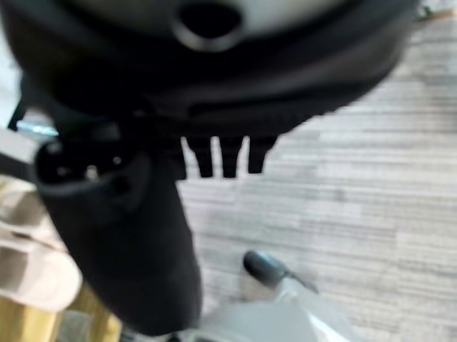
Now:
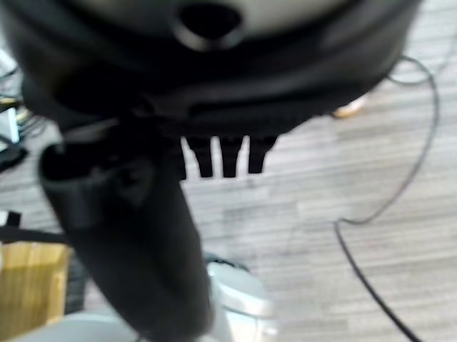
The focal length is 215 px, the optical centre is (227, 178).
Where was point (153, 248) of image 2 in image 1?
on the gripper
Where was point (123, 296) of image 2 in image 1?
on the gripper
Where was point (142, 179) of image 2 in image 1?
on the gripper
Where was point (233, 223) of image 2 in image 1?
[311, 234]
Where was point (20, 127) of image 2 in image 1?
hidden
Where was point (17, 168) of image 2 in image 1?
hidden
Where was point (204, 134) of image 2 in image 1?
on the gripper
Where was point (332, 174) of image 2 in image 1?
[452, 208]
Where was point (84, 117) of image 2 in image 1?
on the gripper
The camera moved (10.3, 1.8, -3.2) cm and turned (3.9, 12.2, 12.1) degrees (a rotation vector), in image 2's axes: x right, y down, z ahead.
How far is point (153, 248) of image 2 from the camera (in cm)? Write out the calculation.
Match in image 1: it moves with the camera, so can't triangulate
Depth ≈ 6.8 cm
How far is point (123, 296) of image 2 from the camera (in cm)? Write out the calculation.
Match in image 1: it moves with the camera, so can't triangulate
Depth ≈ 7.7 cm
